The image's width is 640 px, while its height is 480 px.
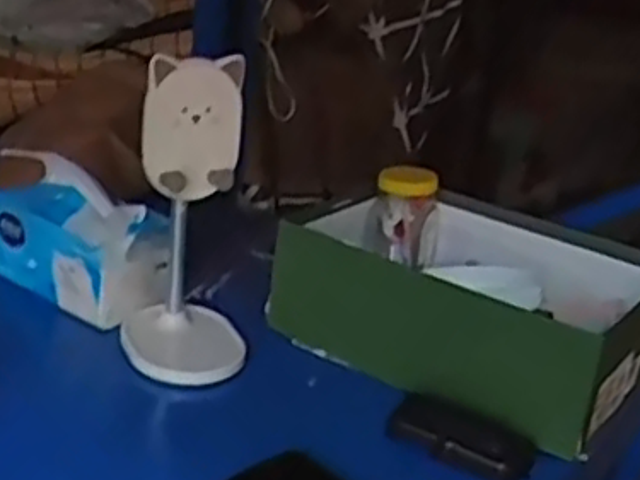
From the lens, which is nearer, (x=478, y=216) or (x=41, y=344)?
(x=41, y=344)

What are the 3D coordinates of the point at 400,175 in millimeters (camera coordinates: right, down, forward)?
(79, -64, 974)

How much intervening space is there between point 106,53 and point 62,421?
71.4 centimetres

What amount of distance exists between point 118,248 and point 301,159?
26.48 inches

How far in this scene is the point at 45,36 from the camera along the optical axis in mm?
1436

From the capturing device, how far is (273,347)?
2.818 ft

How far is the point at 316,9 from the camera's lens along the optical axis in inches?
63.05

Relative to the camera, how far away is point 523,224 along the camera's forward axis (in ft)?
3.065

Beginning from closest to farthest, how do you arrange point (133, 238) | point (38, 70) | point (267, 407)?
point (267, 407) < point (133, 238) < point (38, 70)

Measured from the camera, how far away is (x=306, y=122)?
1.530m

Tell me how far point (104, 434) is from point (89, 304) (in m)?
0.126

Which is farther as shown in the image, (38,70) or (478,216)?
(38,70)

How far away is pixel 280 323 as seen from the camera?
915 mm

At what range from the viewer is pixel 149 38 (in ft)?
4.503

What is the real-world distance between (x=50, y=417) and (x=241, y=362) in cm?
16.4

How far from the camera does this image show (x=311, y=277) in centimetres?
86.5

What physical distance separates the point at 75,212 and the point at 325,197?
68.7cm

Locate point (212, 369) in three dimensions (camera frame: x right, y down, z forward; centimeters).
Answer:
(-8.9, 10.7, 80.5)

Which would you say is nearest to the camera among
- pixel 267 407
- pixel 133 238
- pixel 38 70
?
pixel 267 407

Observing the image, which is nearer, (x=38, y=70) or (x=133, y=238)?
(x=133, y=238)

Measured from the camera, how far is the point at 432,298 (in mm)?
789

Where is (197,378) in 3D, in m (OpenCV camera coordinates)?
(-0.101, 0.113, 0.797)

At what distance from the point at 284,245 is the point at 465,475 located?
0.260 metres
